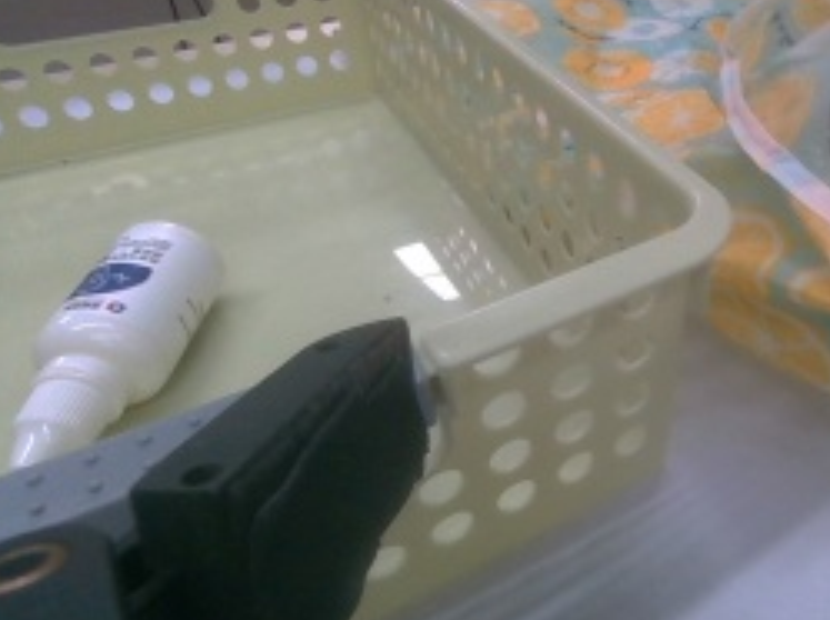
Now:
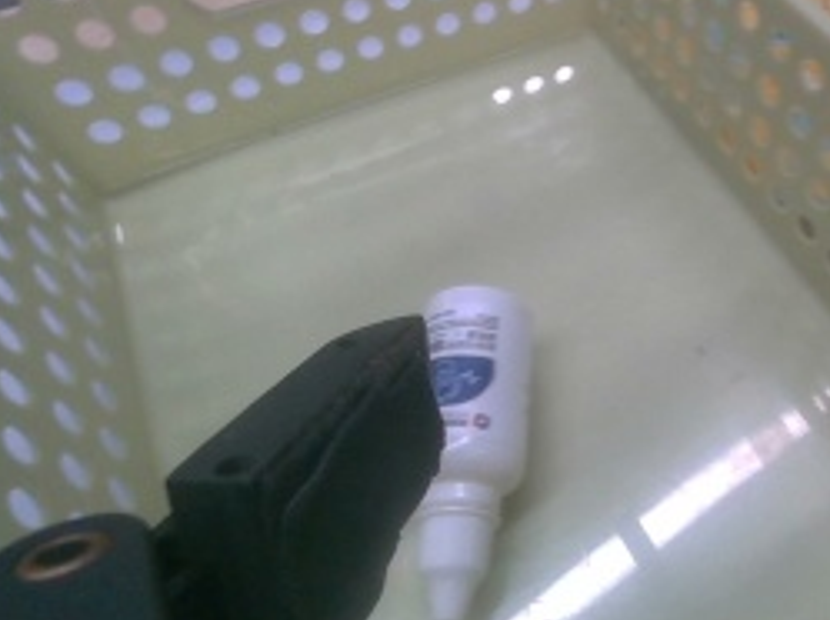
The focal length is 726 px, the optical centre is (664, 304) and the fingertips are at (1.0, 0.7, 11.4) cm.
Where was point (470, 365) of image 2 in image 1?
[124, 270]
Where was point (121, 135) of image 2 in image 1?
out of view
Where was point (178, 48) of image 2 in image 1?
out of view
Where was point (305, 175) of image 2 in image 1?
[86, 190]
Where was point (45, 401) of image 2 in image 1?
out of view
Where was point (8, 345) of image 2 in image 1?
out of view
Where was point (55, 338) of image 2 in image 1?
out of view
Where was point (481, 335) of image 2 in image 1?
[147, 251]
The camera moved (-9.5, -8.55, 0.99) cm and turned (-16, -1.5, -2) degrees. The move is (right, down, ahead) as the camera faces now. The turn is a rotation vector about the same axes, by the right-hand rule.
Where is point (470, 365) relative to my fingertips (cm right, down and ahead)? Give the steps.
Same point in image 1: (124, 270)
Lens distortion: small
Corrected for the turn = (124, 270) rotated by (16, 1.5, 2) degrees = (128, 42)
Shift in x = 128 - 470 = -342 px
Pixels from centre = 128 - 664 = -536 px
Depth = (focal length * move right - pixels from centre * move ahead) / shift = (726 * (-9.5) - (-536) * 0.99) / (-342) = (-6897 - (-530.64)) / (-342) = -6366.36 / (-342) = 18.6 cm
Right of the camera = (x - centre x) * depth / focal length = (470 - 664) * 18.6 / 726 = -5.0 cm
Down from the camera = (y - centre y) * depth / focal length = (365 - 304) * 18.6 / 726 = 1.6 cm
Offset = (right, down, depth) - fingertips = (-5.0, 1.6, 18.6) - (1.0, 0.7, 11.4) = (-6.0, 0.9, 7.2) cm
Between the fingers? no
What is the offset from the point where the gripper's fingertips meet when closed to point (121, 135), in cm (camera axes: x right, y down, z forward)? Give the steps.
Same point in image 1: out of view, so can't triangulate
Depth ≈ 24.0 cm
Right of the camera ≈ -18.1 cm
Down from the camera ≈ -5.7 cm
Offset = (right, down, depth) - fingertips = (-18.1, -5.7, 24.0) - (1.0, 0.7, 11.4) = (-19.1, -6.4, 12.6) cm
Between the fingers? no
